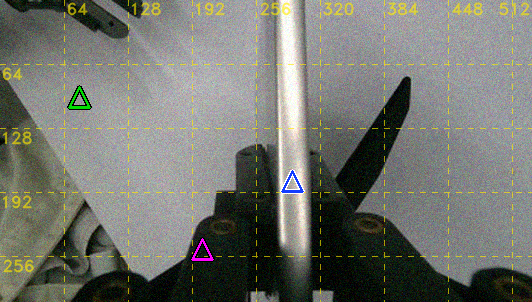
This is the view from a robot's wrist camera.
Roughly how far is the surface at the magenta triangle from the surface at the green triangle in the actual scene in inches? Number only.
11.1
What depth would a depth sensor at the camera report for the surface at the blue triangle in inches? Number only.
2.8
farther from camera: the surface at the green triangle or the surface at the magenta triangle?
surface at the green triangle
